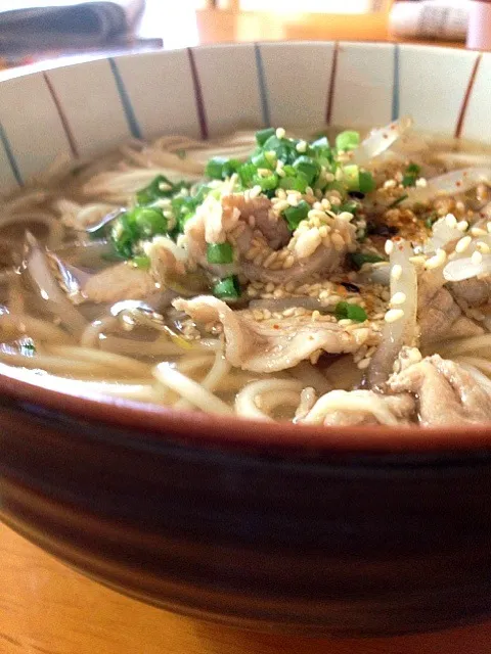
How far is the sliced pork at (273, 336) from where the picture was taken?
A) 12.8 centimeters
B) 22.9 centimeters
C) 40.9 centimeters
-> B)
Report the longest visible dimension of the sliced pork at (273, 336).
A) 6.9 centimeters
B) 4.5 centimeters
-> B)
